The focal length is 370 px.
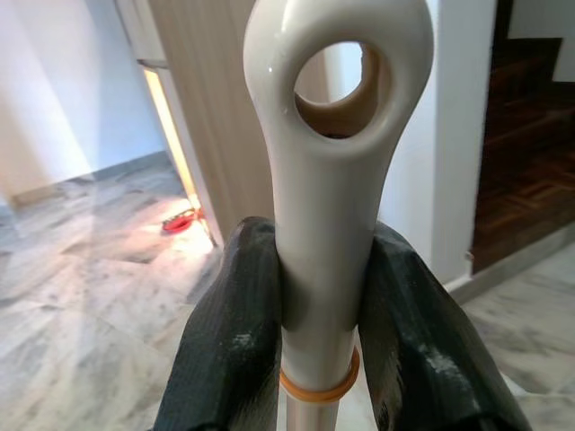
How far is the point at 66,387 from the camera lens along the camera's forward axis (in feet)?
3.466

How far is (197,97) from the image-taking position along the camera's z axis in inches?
37.86

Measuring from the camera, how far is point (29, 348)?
122.9 cm

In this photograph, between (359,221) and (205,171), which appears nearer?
(359,221)

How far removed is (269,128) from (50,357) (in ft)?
4.709

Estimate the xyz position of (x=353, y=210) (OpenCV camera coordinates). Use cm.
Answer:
(1.1, -0.1, 6.7)

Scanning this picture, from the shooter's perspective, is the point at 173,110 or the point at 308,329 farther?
the point at 173,110

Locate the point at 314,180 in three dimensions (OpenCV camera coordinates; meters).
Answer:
(0.004, -0.007, 0.063)

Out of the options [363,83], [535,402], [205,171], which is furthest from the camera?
[205,171]

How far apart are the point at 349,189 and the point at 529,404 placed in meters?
1.002

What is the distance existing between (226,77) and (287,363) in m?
0.984

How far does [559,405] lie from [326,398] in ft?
3.192

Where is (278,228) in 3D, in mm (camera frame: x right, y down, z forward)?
(-3, 2, 75)

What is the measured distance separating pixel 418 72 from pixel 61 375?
136.0cm

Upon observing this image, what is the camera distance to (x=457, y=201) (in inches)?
35.80

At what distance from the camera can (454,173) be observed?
87.5 centimetres

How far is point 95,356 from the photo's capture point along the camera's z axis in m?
1.142

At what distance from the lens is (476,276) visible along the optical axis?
3.382ft

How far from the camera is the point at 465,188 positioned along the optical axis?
90.5cm

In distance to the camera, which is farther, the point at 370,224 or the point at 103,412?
the point at 103,412

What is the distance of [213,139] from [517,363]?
96.3 centimetres

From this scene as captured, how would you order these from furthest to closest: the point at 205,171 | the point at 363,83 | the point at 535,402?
the point at 205,171
the point at 535,402
the point at 363,83

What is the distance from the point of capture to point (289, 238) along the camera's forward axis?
0.073 m
